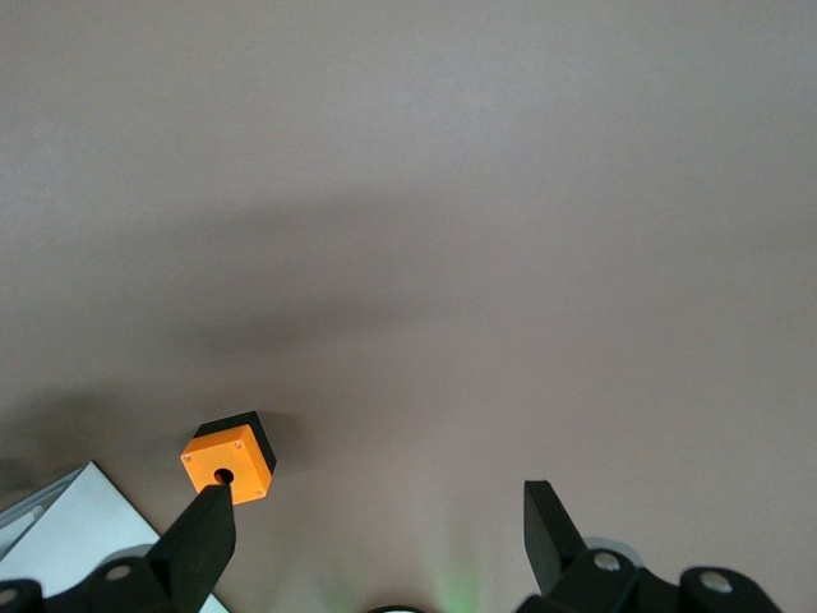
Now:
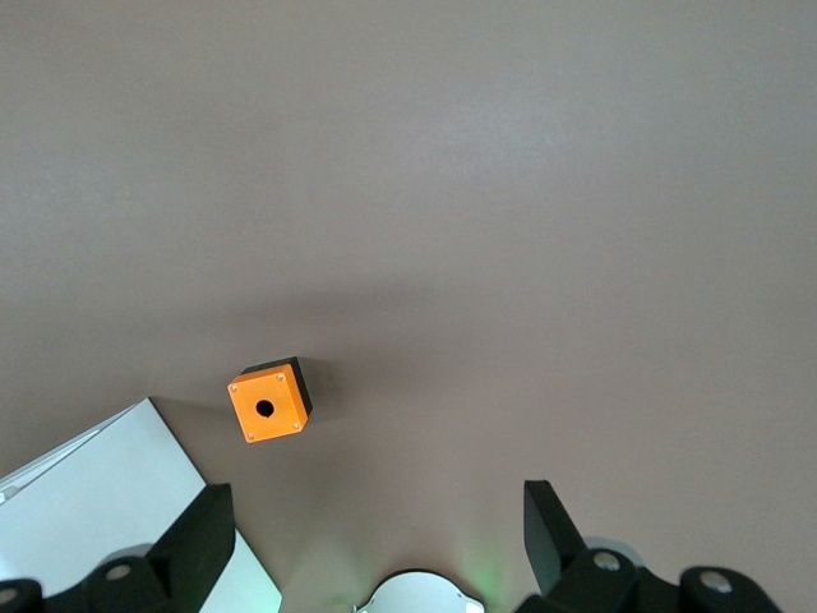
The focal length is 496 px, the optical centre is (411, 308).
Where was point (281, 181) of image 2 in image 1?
[224, 227]
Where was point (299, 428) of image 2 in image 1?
[263, 493]
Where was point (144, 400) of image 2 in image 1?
[89, 464]
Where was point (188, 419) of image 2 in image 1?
[139, 480]
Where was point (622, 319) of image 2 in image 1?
[596, 357]
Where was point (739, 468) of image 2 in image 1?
[707, 489]
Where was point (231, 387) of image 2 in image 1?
[185, 456]
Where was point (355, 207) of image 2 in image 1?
[310, 253]
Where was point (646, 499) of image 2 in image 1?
[618, 524]
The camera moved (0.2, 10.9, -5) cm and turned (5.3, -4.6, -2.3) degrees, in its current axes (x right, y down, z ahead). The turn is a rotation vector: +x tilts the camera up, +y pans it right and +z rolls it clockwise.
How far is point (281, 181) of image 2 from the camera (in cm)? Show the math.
Same point in image 1: (224, 227)
Lens distortion: small
Corrected for the turn = (224, 227) rotated by (-5.3, 4.6, 2.3) degrees = (272, 269)
Parallax in y = 269 - 181 = 88 px
Pixels from centre = 269 - 308 = -39 px
Depth = (focal length · move down - pixels from centre · move ahead) / parallax = (496 · 10.9 - (-39) · (-5)) / 88 = (5406.4 - 195) / 88 = 5211.4 / 88 = 59.2 cm
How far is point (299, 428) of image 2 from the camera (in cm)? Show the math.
Same point in image 1: (263, 493)
Lens distortion: small
Corrected for the turn = (263, 493) rotated by (-5.3, 4.6, 2.3) degrees = (292, 537)
Parallax in y = 537 - 428 = 109 px
Pixels from centre = 537 - 308 = 229 px
Depth = (focal length · move down - pixels from centre · move ahead) / parallax = (496 · 10.9 - 229 · (-5)) / 109 = (5406.4 - (-1145)) / 109 = 6551.4 / 109 = 60.1 cm
